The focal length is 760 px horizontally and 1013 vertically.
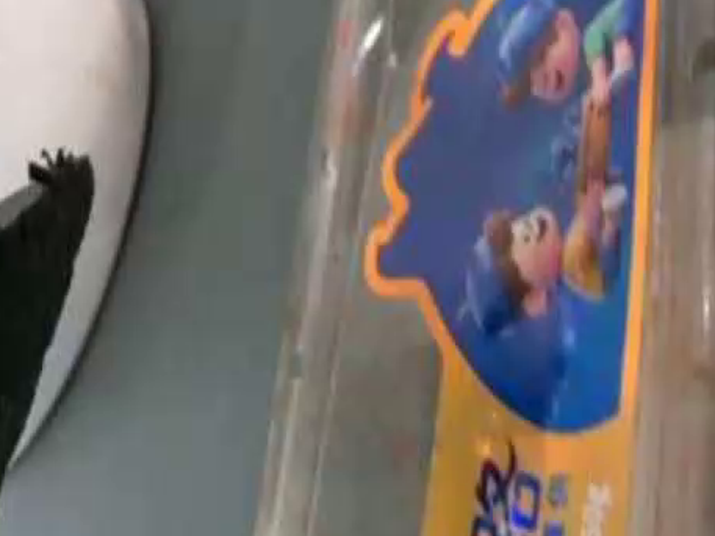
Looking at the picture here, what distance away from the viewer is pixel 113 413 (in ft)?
0.874

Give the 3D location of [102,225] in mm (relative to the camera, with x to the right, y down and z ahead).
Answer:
(-92, -12, 274)

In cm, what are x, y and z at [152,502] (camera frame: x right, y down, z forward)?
(-6.3, 5.4, 24.0)

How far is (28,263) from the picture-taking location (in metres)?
0.098

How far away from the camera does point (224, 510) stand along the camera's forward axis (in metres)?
0.216

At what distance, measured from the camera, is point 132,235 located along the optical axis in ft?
0.937

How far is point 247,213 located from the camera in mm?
239

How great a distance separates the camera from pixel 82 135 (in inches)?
10.46

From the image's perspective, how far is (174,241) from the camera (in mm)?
265

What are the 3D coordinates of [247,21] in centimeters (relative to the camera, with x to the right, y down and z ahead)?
(-3.9, -6.5, 26.5)

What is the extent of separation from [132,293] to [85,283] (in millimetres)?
17

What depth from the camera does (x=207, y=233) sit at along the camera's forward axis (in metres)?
0.252

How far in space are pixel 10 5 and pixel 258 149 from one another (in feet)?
0.298

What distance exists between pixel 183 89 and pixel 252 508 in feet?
0.428

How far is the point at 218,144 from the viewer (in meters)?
0.260
